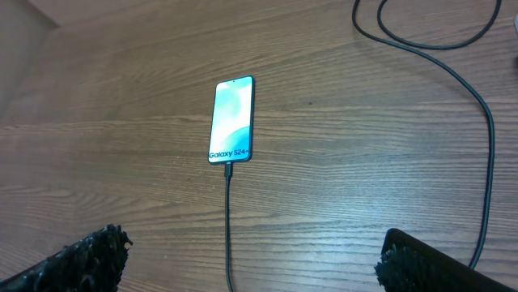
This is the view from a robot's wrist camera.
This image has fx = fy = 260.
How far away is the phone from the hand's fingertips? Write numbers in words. Thirty-seven centimetres.
